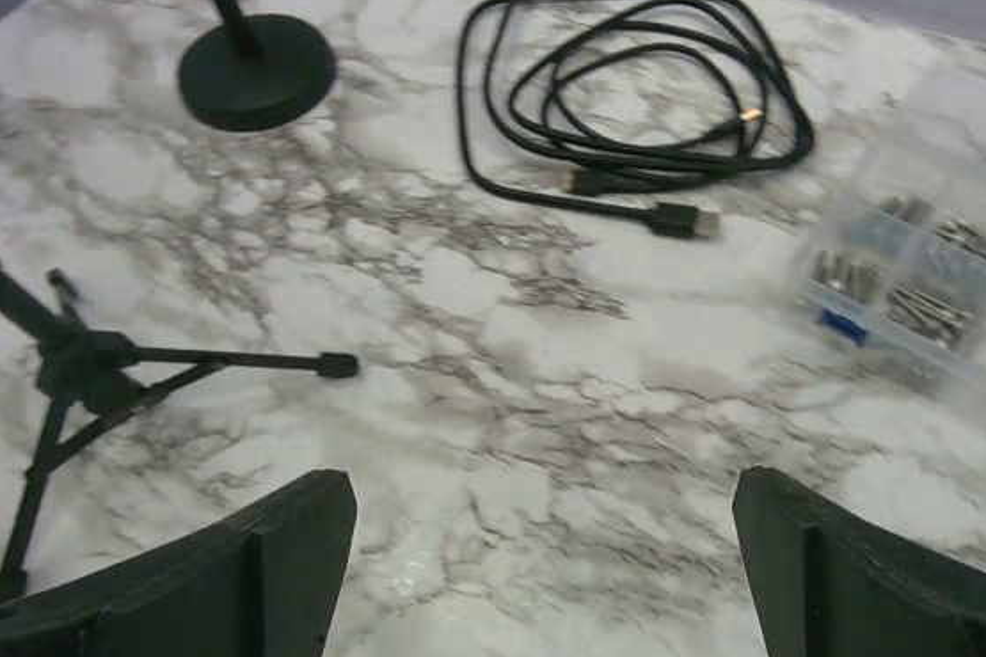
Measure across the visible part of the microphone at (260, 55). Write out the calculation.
True size ~ 10.4 cm
Endpoints: (194, 43), (334, 69)
Size in the image = sqrt((334 - 194)**2 + (69 - 43)**2) = 142 px
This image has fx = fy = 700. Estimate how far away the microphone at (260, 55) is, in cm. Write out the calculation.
Depth = focal length * true size / size in the image = 700 * 10.4 / 142 = 51.3 cm
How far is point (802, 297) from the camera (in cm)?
37.0
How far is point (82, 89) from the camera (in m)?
0.49
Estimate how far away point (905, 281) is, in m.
0.38
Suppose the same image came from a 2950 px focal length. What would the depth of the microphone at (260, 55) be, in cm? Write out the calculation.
Depth = focal length * true size / size in the image = 2950 * 10.4 / 142 = 216.1 cm
